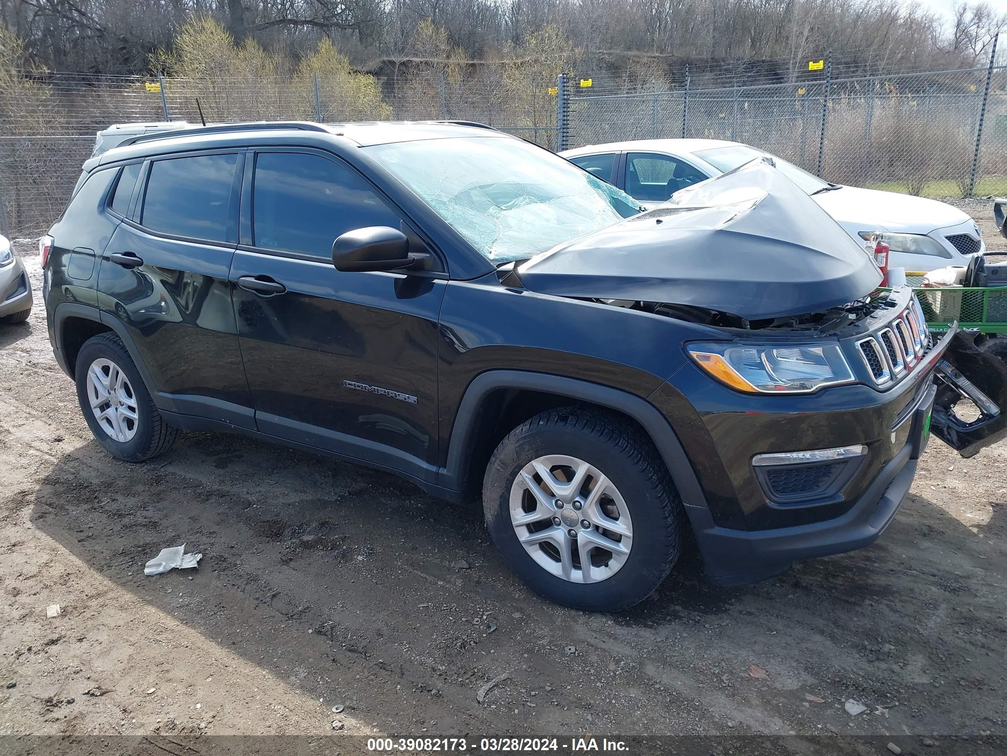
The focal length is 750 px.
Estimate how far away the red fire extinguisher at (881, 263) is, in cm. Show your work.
Edges: (883, 241), (881, 285)
Real size ≈ 23.4 cm
Size in the image = √((883 − 881)² + (285 − 241)²) = 44 px
Depth = focal length × real size ÷ size in the image = 750 × 23.4 ÷ 44 = 398.9 cm
